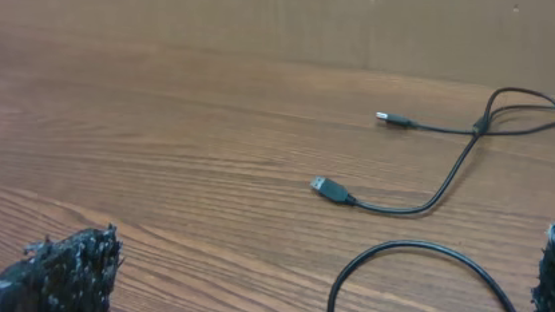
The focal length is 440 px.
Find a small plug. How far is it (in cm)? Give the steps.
Location: (329, 189)
Endpoints: (312, 181), (355, 202)
Apparent size = √((355 − 312)² + (202 − 181)²) = 48 px
Physical size ≈ 4.6 cm
Depth = focal length × physical size ÷ apparent size = 440 × 4.6 ÷ 48 = 42.2 cm
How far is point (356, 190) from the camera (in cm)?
42.0
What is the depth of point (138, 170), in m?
0.450
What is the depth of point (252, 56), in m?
0.720
